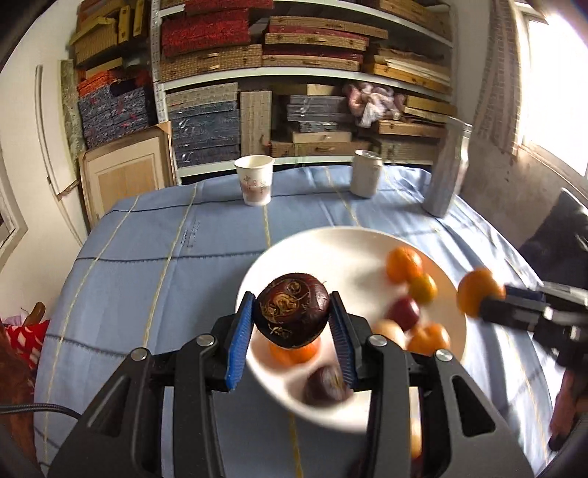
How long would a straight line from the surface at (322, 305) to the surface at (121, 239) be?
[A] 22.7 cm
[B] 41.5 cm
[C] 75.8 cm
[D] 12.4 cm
B

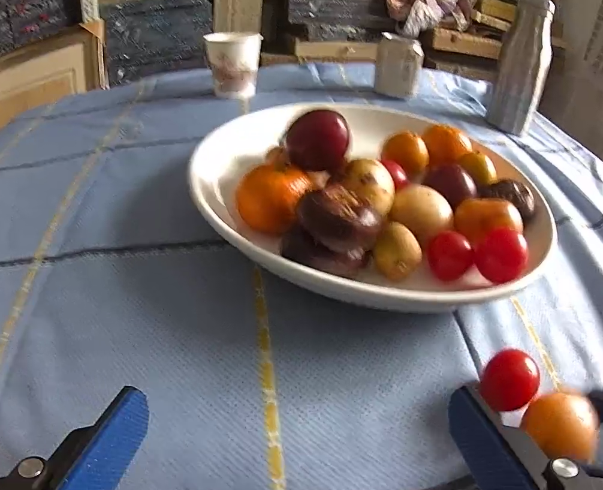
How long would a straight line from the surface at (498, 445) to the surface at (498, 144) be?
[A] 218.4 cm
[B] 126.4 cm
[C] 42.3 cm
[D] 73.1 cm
C

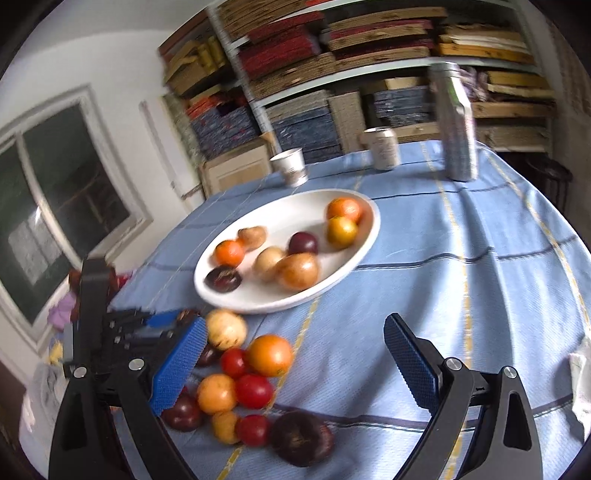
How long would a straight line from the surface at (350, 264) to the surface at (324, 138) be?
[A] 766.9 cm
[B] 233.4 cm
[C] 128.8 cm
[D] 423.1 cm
C

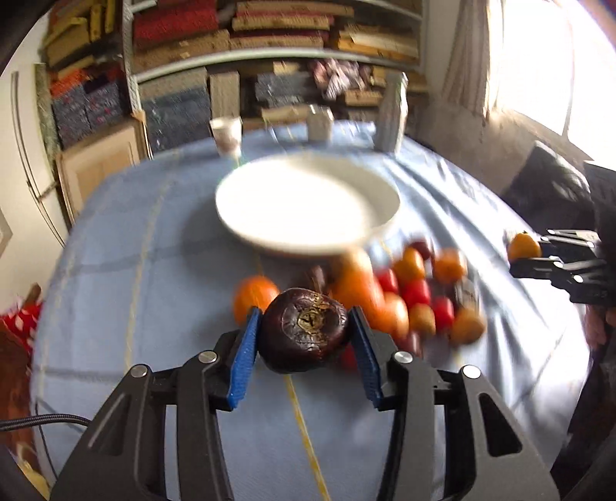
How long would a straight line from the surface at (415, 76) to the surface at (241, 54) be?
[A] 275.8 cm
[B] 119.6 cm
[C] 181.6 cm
B

